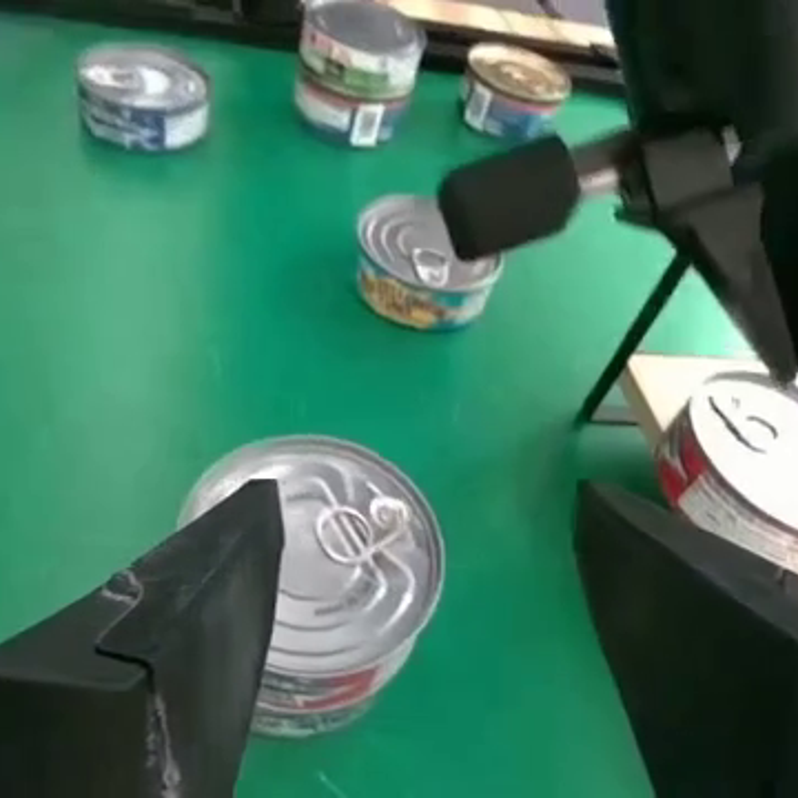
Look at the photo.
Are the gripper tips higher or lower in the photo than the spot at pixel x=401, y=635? Higher
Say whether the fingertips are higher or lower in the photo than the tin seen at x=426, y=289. Lower
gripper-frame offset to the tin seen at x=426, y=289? Right: 2.0 cm, down: 2.8 cm, forward: 28.7 cm
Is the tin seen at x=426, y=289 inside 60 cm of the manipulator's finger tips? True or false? True
